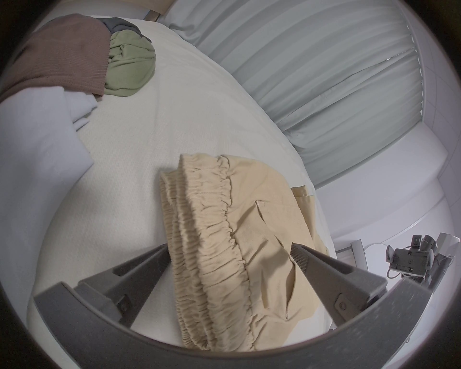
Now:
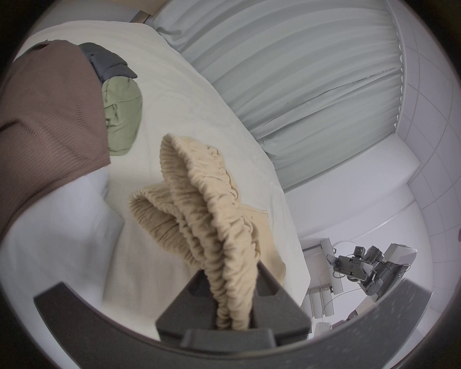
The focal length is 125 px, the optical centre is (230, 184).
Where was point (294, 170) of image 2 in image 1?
[324, 164]
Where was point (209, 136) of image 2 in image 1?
[234, 108]
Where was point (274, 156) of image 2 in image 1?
[302, 149]
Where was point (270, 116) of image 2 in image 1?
[295, 105]
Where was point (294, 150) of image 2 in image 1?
[323, 142]
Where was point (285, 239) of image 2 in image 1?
[323, 237]
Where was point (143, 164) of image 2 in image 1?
[148, 107]
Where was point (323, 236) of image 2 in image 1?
[354, 238]
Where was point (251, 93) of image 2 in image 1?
[272, 81]
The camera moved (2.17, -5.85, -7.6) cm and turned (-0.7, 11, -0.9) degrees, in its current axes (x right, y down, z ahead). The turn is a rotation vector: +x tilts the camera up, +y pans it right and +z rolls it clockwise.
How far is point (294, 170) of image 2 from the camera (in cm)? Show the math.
Match in image 1: (324, 164)
Lens distortion: too large to triangulate
Estimated depth ≈ 176.2 cm
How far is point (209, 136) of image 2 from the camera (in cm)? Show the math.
Match in image 1: (234, 108)
Lens distortion: too large to triangulate
Estimated depth ≈ 38.7 cm
